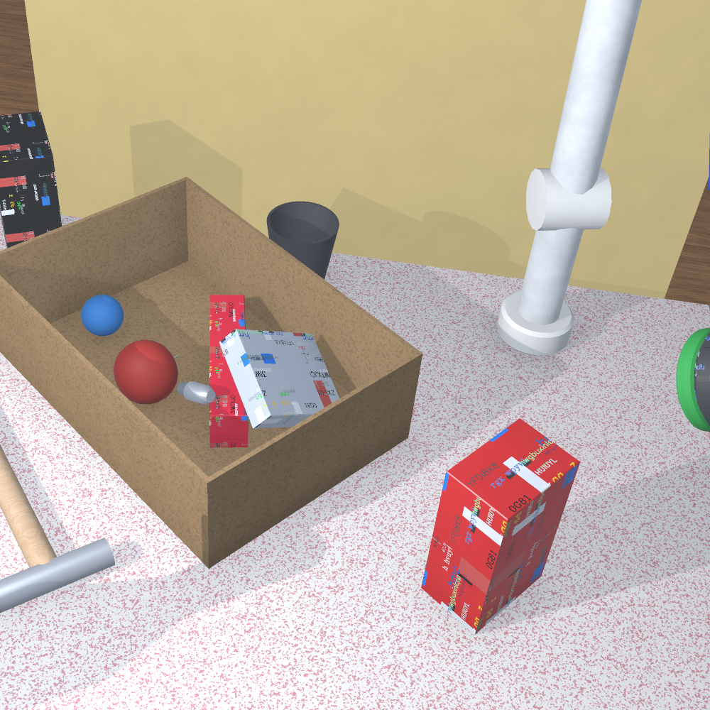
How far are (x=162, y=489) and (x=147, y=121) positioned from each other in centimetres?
69.8

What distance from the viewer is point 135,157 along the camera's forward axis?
1525mm

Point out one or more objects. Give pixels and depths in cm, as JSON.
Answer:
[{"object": "box", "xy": [278, 375], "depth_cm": 104.1}, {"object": "ball", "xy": [102, 315], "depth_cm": 114.4}]

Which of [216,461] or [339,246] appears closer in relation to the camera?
[216,461]

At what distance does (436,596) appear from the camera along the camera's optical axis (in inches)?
37.49

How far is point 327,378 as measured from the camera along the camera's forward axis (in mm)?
1098

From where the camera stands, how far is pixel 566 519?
1.04 m

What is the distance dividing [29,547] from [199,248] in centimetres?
44.7

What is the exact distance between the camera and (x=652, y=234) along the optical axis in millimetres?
1509

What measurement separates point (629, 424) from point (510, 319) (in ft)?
0.58

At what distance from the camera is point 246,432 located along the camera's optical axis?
3.463 ft

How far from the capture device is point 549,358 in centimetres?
121.4

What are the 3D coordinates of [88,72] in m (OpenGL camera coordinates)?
(-0.364, 0.386, -1.442)

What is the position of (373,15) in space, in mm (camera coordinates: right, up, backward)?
(24, 431, -1339)

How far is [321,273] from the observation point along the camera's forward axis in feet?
4.09

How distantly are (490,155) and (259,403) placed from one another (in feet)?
2.02

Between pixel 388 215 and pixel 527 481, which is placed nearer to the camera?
pixel 527 481

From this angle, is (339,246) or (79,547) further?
(339,246)
